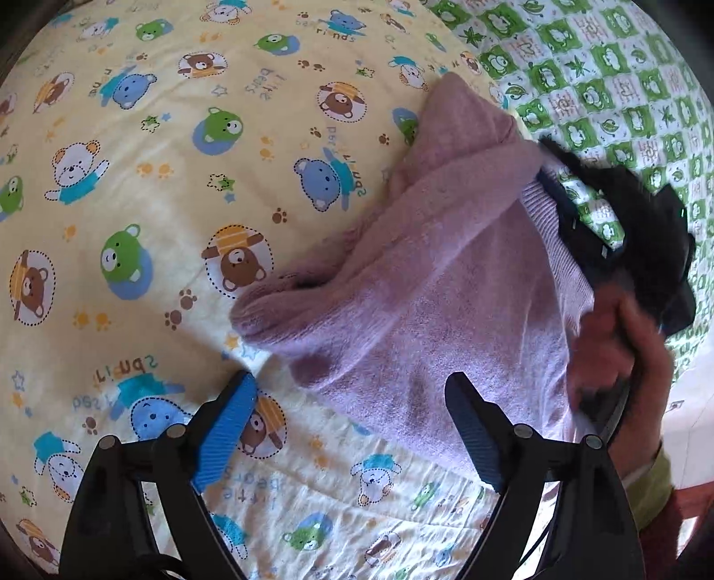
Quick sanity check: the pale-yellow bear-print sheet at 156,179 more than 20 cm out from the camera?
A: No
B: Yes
A
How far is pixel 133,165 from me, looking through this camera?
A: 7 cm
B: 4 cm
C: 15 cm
A
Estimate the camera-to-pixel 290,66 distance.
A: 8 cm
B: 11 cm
B
